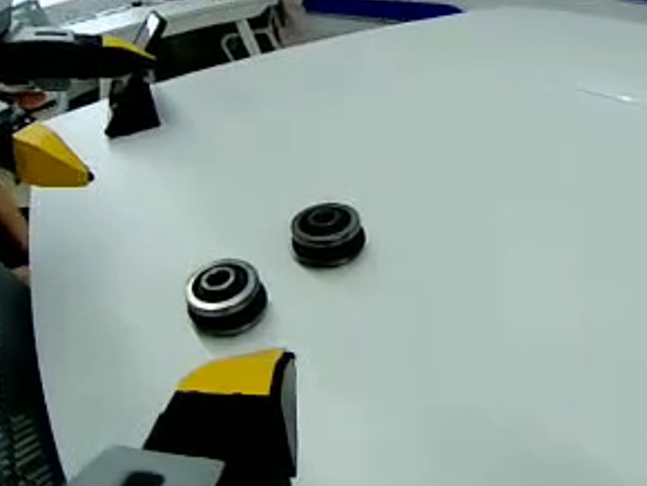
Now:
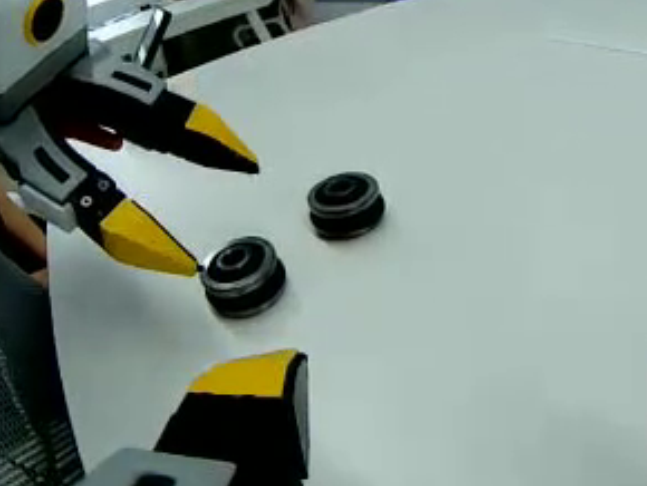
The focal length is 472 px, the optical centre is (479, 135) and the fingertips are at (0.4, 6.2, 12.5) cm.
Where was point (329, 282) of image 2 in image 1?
[310, 308]
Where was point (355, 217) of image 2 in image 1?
[337, 248]
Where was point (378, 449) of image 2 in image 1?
[354, 472]
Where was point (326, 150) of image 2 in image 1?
[311, 174]
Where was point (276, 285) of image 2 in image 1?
[258, 308]
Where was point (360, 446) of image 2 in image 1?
[336, 474]
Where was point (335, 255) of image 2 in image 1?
[317, 282]
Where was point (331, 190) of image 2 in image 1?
[314, 220]
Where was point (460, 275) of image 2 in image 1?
[437, 310]
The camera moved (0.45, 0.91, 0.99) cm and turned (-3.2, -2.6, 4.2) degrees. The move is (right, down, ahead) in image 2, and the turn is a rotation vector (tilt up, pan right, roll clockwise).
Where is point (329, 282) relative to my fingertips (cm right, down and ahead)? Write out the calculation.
Match in image 1: (310, 308)
Lens distortion: too large to triangulate
Depth ≈ 21.3 cm
Right of the camera ≈ -7.3 cm
Down from the camera ≈ 7.1 cm
Offset = (right, down, depth) - fingertips = (-7.3, 7.1, 21.3) - (0.4, 6.2, 12.5) = (-7.7, 0.9, 8.8) cm
Is that point where the fingertips would close? no
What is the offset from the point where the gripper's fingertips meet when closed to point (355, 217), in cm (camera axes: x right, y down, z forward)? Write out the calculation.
Match in image 1: (337, 248)
Lens distortion: too large to triangulate
Depth ≈ 24.0 cm
Right of the camera ≈ -6.5 cm
Down from the camera ≈ 4.3 cm
Offset = (right, down, depth) - fingertips = (-6.5, 4.3, 24.0) - (0.4, 6.2, 12.5) = (-6.9, -1.9, 11.5) cm
Is that point where the fingertips would close? no
